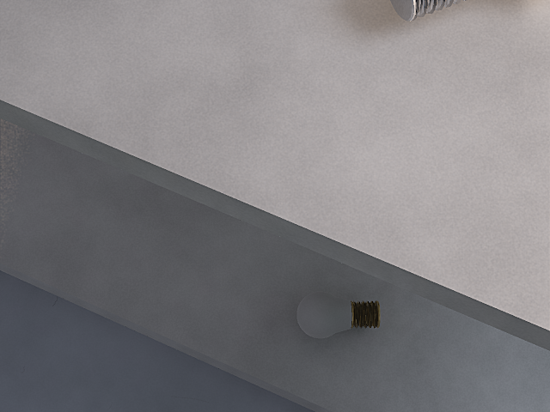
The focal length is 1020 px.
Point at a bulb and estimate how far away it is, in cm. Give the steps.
Pixel: (334, 314)
Opposite edges: (296, 315), (380, 315)
Size in pixels = 380 - 296 = 84 px
Real size ≈ 4.1 cm
Distance from the camera = focal length × real size / size in pixels = 1020 × 4.1 / 84 = 49.8 cm
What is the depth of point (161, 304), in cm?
51.3
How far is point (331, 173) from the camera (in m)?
0.314
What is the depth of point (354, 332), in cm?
50.9
